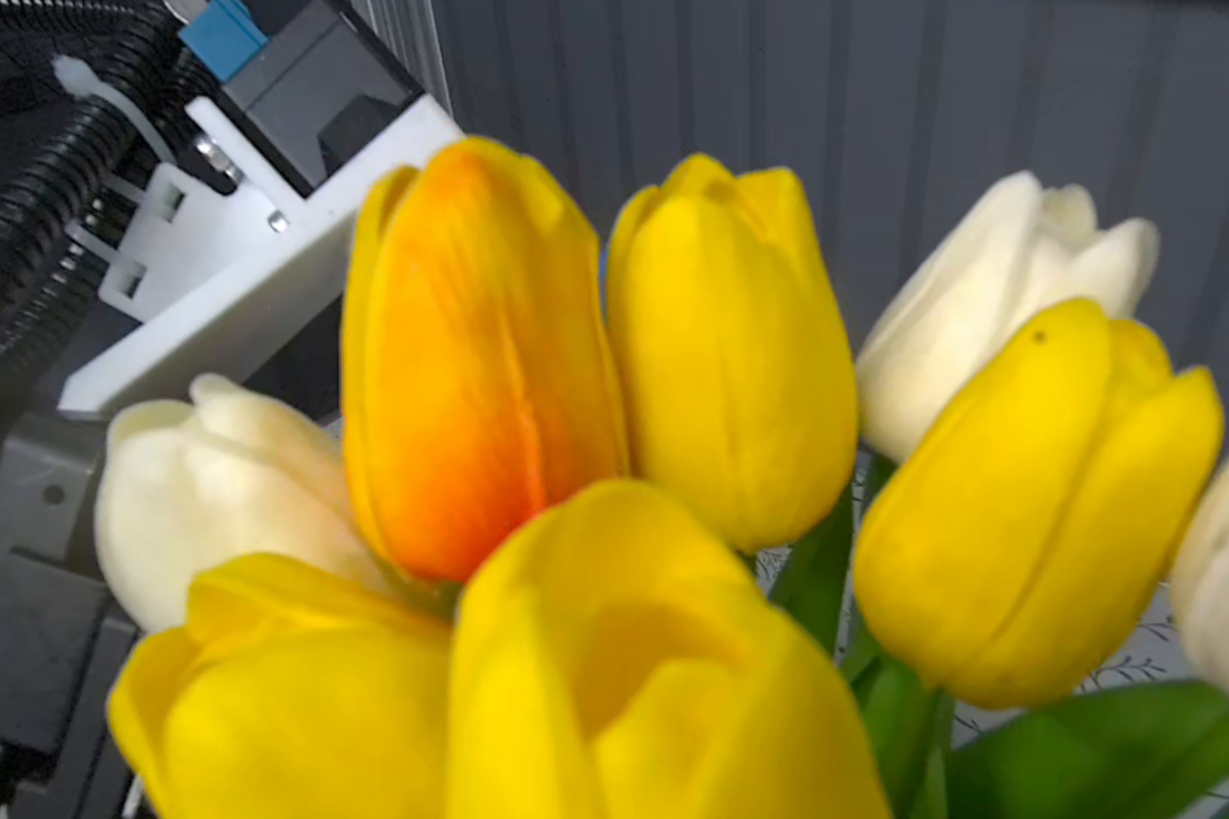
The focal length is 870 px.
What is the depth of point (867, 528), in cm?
10.7
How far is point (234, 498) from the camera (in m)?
0.11
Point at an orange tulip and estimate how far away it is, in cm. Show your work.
Location: (482, 408)
Edges: (343, 377), (606, 338)
Apparent size = sqrt((606 - 343)^2 + (377 - 338)^2) = 266 px
Actual size: about 2.9 cm
Depth = focal length * actual size / apparent size = 870 * 2.9 / 266 = 9.5 cm
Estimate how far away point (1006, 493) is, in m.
0.09
